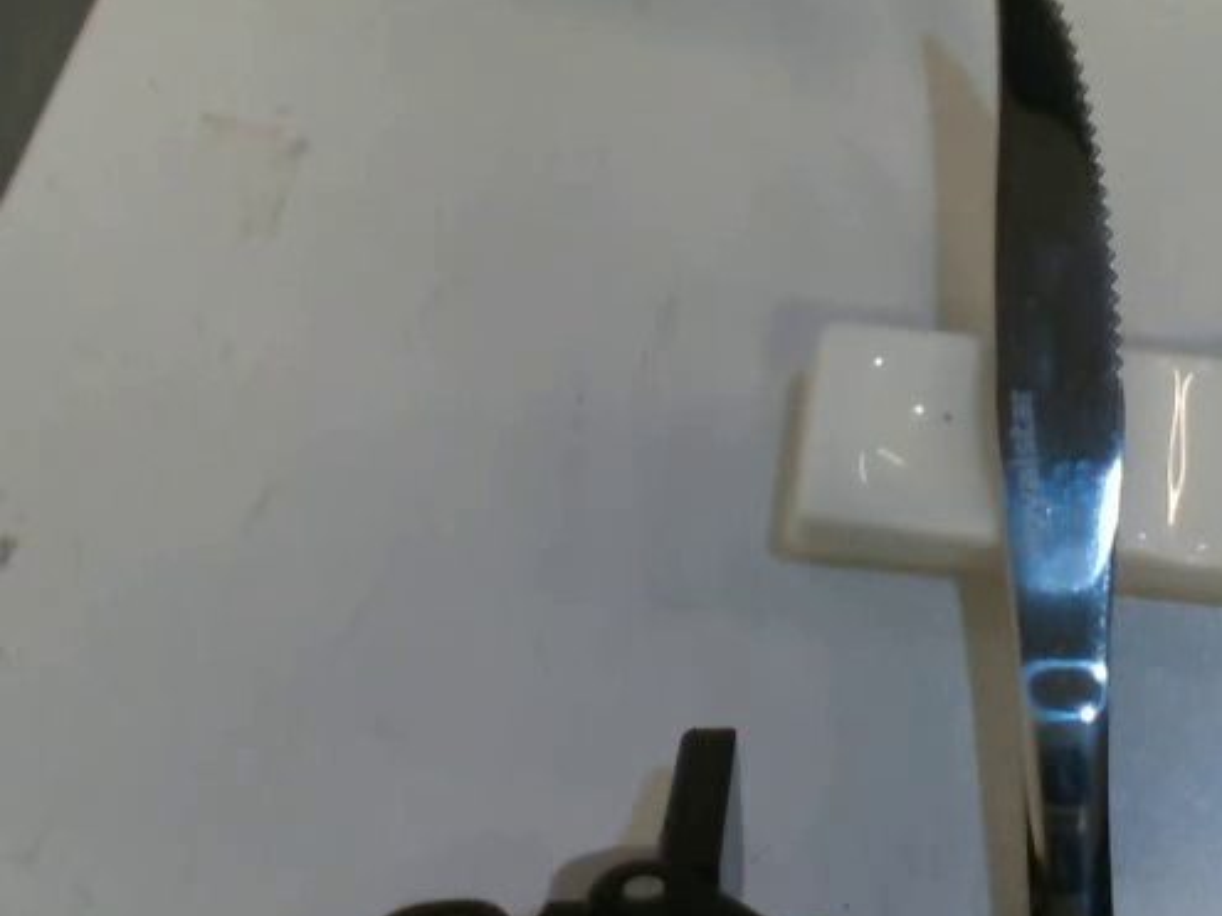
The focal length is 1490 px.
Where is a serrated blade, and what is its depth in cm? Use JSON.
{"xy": [1062, 398], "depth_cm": 20.7}
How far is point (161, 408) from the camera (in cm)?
23.5
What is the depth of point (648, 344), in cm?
23.4
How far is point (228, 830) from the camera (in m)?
0.215
